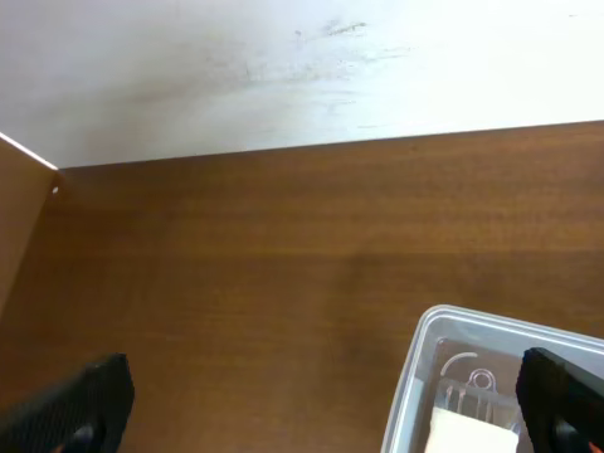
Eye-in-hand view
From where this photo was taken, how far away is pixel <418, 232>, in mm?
Maybe 443 mm.
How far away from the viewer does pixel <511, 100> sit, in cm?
About 41.8 cm.
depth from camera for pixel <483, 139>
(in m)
Roughly 0.460 m from the viewpoint.
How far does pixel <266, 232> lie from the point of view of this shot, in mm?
The depth is 511 mm.
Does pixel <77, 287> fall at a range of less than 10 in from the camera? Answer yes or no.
no
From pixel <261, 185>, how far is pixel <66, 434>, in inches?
Roughly 18.8 in in a straight line.
